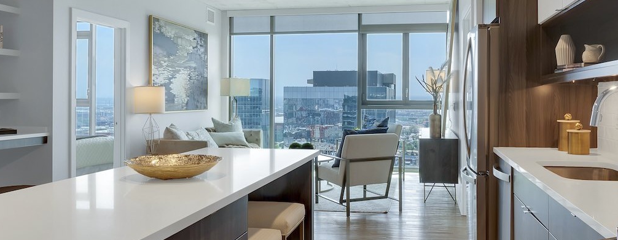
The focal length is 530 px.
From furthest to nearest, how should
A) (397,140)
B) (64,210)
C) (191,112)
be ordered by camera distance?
(191,112) → (397,140) → (64,210)

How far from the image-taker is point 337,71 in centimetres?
812

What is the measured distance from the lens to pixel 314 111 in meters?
8.22

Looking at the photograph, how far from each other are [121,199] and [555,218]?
1477mm

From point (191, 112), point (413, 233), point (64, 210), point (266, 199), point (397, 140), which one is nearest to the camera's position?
point (64, 210)

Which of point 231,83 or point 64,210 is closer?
point 64,210

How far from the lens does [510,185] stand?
2808 mm

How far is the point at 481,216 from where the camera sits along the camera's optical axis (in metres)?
3.22

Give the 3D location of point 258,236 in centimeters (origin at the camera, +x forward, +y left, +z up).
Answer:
(232, 21, -50)

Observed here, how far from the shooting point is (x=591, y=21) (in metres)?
2.99

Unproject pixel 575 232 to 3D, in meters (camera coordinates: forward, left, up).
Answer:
(1.61, -0.81, -0.34)

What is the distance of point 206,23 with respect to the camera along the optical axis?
7.79 m

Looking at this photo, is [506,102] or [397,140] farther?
[397,140]

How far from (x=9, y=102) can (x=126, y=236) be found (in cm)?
428

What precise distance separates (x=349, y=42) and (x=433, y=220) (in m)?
3.78

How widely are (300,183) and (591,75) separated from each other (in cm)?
156

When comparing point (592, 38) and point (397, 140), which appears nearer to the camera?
point (592, 38)

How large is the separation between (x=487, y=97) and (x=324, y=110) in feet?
16.7

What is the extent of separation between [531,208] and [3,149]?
417 cm

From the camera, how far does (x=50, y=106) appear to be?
476 centimetres

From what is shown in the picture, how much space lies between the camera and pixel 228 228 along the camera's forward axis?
187 cm

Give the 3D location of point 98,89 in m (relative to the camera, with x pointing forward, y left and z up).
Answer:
(5.58, 2.18, 0.31)

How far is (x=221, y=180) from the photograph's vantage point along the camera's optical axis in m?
2.06
